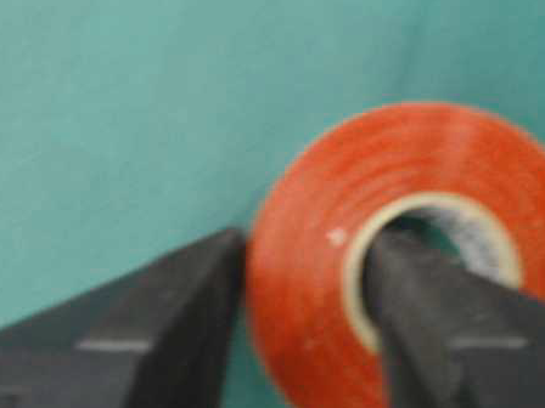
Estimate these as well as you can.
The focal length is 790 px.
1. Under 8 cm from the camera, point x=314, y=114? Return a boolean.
false
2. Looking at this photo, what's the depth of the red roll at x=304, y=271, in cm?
approximately 14.5 cm
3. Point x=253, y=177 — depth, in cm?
approximately 16.8 cm
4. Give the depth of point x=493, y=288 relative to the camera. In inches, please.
approximately 4.3 in
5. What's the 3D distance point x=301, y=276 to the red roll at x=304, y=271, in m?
approximately 0.001 m
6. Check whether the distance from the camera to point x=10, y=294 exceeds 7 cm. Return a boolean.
true
